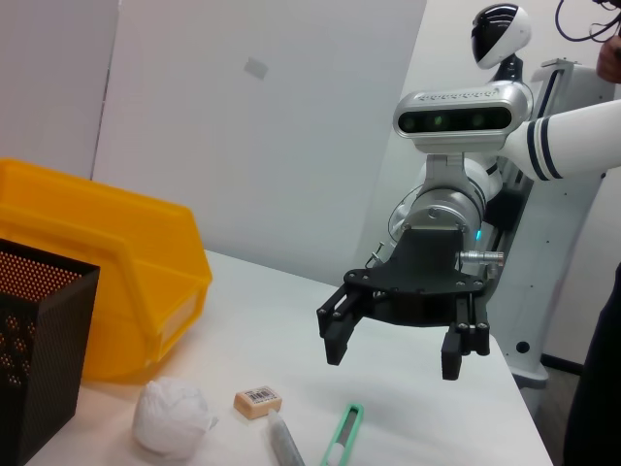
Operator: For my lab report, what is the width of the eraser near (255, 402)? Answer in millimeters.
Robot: 22
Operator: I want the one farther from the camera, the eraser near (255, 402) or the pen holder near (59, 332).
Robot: eraser
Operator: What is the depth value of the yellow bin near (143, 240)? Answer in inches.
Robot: 21.8
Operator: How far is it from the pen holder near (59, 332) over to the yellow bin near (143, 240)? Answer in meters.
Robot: 0.209
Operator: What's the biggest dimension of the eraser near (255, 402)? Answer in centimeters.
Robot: 3.5
